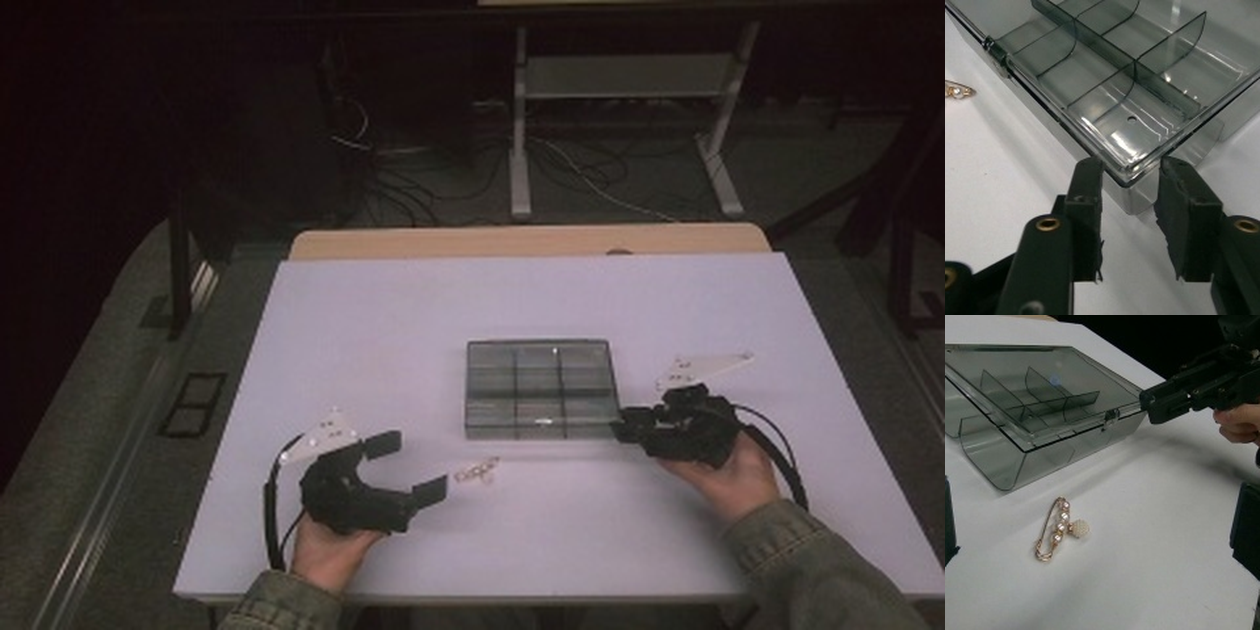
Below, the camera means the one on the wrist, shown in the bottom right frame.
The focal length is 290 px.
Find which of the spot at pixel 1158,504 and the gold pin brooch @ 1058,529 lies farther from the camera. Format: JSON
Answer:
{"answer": "spot at pixel 1158,504"}
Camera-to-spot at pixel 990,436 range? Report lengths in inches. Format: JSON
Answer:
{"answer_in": 7.0}
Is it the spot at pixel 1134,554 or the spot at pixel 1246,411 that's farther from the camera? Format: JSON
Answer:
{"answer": "spot at pixel 1246,411"}
